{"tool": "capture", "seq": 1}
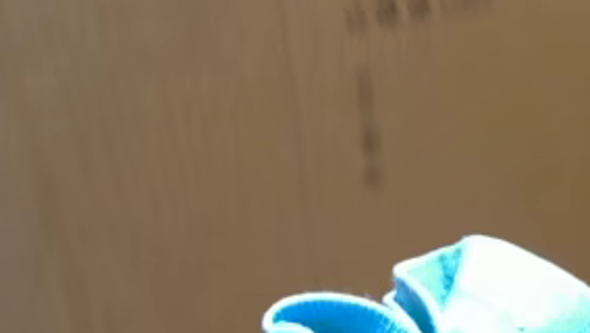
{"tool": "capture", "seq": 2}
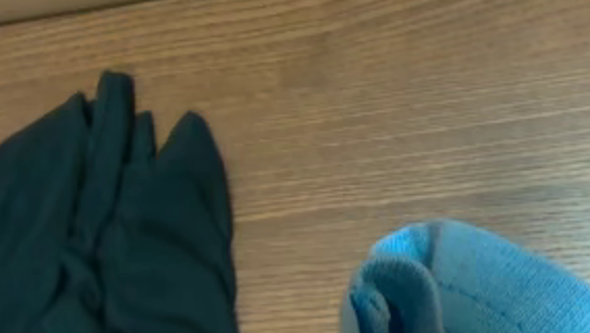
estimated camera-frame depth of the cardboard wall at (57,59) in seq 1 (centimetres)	32.9
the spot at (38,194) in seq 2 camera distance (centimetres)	47.3
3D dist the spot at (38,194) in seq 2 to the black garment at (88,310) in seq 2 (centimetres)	9.0
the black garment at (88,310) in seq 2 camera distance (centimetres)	43.2
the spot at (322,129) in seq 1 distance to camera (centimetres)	40.1
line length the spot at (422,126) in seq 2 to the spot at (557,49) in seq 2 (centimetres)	9.7
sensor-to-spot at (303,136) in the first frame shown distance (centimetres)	39.7
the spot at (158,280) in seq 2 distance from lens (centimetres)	43.1
